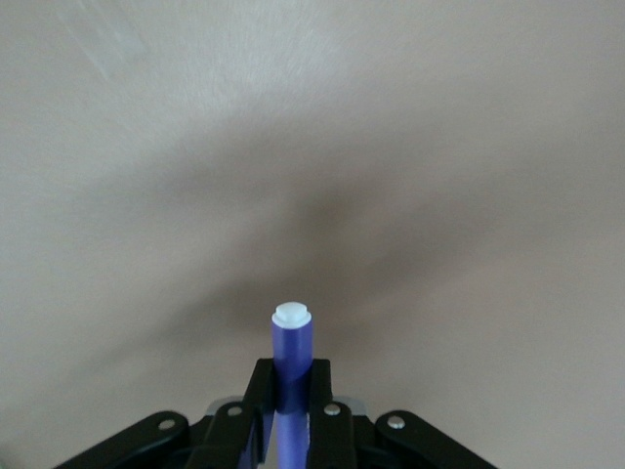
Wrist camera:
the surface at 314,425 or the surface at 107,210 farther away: surface at 107,210
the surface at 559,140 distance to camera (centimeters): 19.6
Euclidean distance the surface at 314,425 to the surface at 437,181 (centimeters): 13.6
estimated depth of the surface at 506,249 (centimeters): 21.2
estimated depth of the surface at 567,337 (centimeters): 23.5
